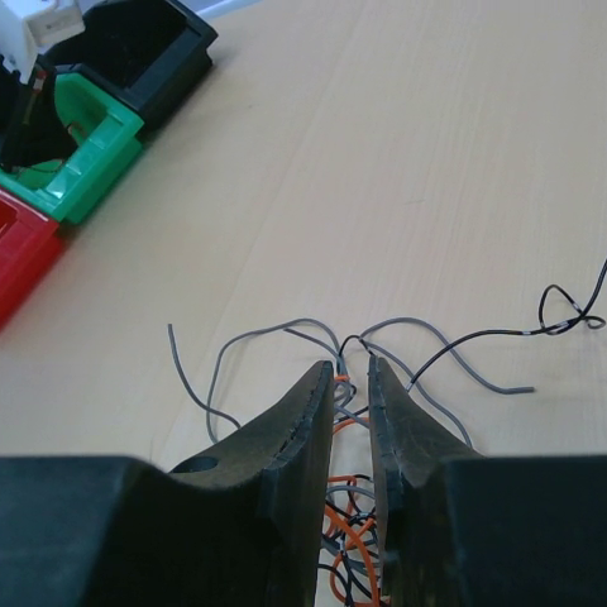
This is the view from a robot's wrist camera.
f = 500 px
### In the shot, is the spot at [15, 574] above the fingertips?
no

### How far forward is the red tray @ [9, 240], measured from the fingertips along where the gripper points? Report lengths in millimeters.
225

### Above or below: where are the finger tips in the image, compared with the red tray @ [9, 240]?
below

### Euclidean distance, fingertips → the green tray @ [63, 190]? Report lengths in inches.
15.6

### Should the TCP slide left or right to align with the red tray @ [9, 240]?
left

